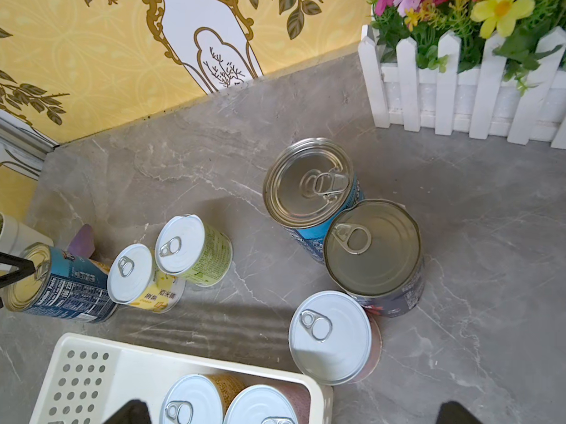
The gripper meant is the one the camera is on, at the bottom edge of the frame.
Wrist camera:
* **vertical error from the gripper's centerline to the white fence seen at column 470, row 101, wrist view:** Up: 6.9 cm
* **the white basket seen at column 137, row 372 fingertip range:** 39.4 cm
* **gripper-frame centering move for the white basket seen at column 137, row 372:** Left: 20.5 cm, down: 24.3 cm
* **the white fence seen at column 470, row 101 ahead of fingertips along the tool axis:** 27.6 cm
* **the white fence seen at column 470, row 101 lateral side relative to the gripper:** Right
